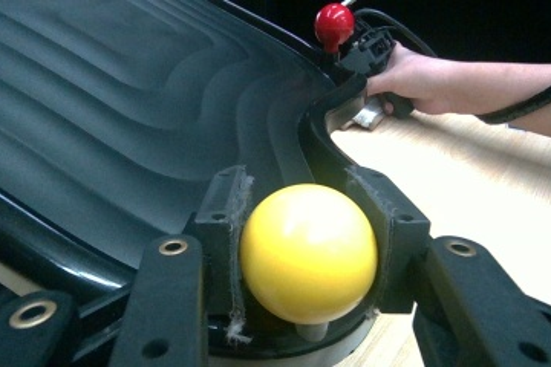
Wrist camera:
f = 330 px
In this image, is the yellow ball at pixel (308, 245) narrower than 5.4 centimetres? Yep.
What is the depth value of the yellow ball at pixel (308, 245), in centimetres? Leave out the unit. 7.8
